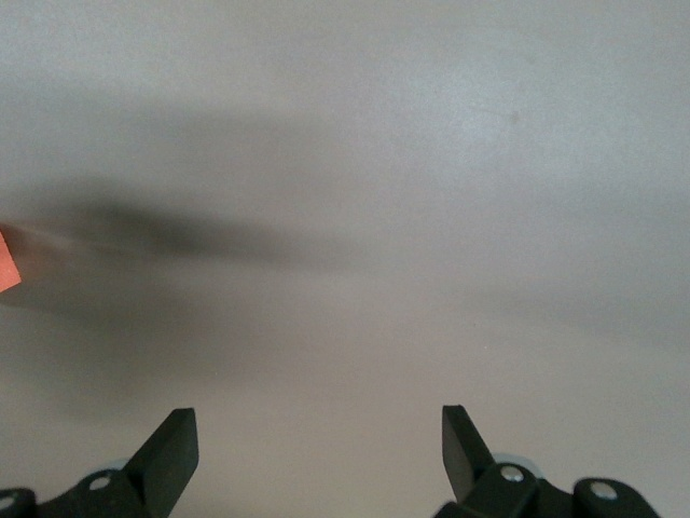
For a straight-on approach to the orange block seen at (11, 277), what lateral and vertical repositioning does the gripper need first? Answer in a sentence.
Move 29.8 centimeters to the left and 1.8 centimeters up to align with the orange block seen at (11, 277).
Please estimate how far the orange block seen at (11, 277) lies ahead of the gripper tips along its pointing axis. Tell me briefly.
22.5 centimeters or so.
